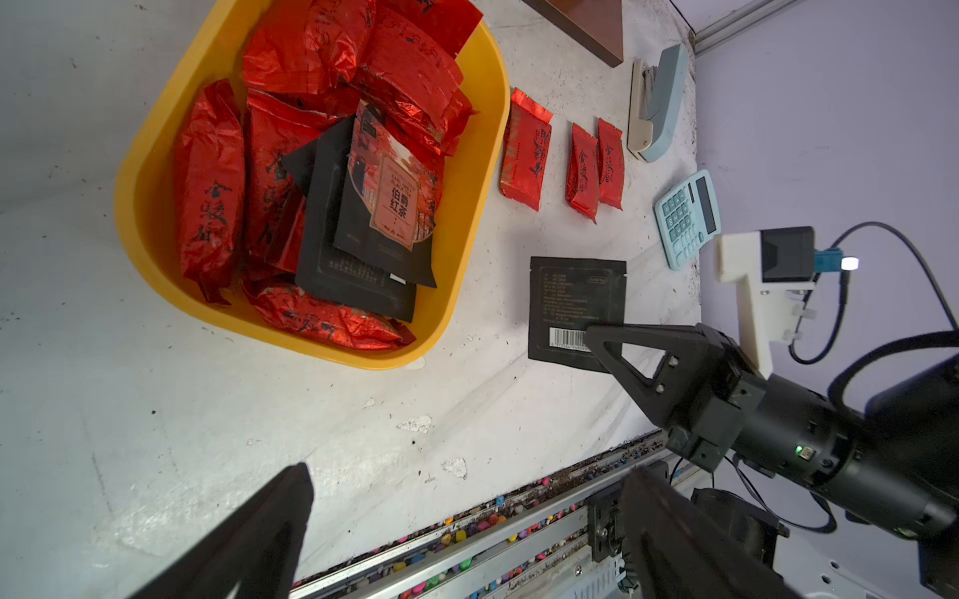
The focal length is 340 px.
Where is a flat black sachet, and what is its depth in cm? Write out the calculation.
Pixel: (577, 295)
Opposite edges: (529, 313), (624, 316)
Size in pixels = √((624 - 529)² + (316 - 313)²) = 95 px
Physical size ≈ 7.7 cm
Depth = focal length × physical size / size in pixels = 340 × 7.7 / 95 = 27.6 cm
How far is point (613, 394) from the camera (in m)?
0.454
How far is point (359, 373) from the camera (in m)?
0.247
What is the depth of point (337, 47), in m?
0.177
